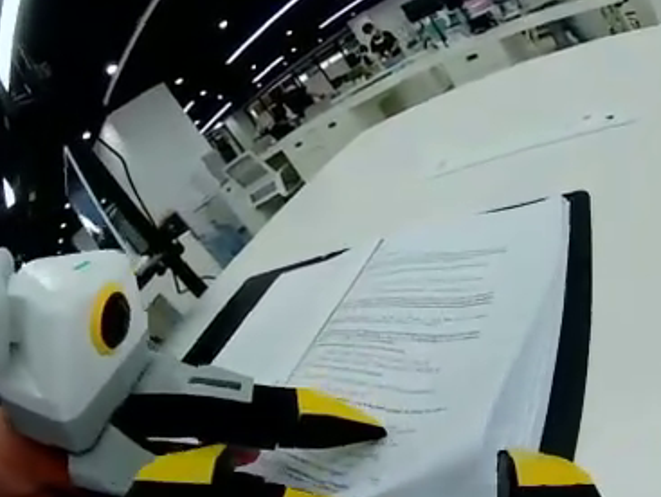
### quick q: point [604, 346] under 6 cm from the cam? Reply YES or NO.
NO.

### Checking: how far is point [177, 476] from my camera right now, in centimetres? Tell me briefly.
Maybe 7.9 cm.

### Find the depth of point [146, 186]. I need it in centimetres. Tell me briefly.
It's 416.5 cm away.

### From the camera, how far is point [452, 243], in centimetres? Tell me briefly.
Approximately 29.4 cm.

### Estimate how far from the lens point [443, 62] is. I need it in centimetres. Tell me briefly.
209.5 cm or so.

